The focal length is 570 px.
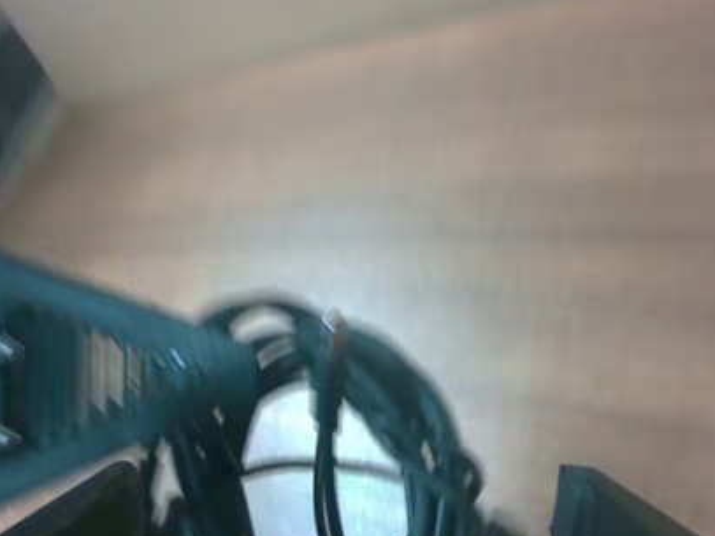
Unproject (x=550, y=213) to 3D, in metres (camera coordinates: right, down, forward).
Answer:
(0.120, -0.034, 0.353)

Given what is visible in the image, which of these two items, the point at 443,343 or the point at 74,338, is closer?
the point at 74,338

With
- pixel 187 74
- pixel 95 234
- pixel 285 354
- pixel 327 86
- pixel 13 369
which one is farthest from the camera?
pixel 187 74

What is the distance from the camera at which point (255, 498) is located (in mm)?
343

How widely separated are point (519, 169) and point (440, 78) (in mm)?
138

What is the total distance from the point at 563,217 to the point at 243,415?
25.8 centimetres

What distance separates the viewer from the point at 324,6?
0.566 m

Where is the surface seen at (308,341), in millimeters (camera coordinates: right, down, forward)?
(-13, 20, 154)

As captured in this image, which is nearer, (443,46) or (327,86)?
(443,46)

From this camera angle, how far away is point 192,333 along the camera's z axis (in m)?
0.151

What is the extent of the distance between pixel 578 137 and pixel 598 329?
5.56 inches

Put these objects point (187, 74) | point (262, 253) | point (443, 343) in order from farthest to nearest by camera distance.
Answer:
point (187, 74) > point (262, 253) > point (443, 343)

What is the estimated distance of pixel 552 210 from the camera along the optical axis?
0.354m

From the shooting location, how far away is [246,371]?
15.6cm

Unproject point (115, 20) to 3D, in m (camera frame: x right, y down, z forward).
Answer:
(-0.286, -0.292, 0.676)

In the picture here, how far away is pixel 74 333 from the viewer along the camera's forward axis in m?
0.141

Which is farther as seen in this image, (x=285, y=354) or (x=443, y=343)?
(x=443, y=343)

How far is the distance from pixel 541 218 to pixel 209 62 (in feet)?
1.615

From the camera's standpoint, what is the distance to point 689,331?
0.277m

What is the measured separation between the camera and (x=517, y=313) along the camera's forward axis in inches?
12.88

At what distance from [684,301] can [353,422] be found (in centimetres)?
19.0

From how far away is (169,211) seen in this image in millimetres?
575

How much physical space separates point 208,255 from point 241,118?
180 millimetres
